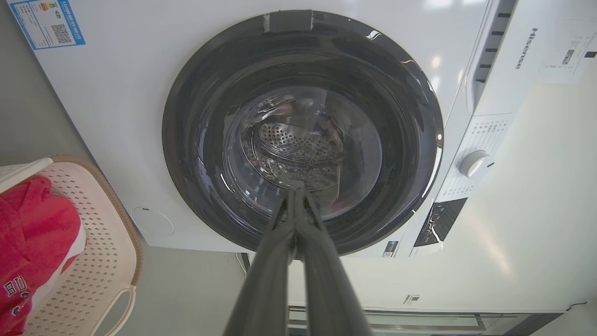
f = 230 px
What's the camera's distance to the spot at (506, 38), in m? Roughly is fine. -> 0.29 metres.
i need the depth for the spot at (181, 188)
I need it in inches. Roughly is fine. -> 18 inches.
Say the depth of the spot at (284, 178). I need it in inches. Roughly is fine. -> 20 inches.
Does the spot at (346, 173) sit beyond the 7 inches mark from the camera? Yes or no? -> Yes.
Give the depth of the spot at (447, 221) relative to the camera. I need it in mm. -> 523 millimetres.
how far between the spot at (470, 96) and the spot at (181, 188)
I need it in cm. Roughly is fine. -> 54 centimetres.
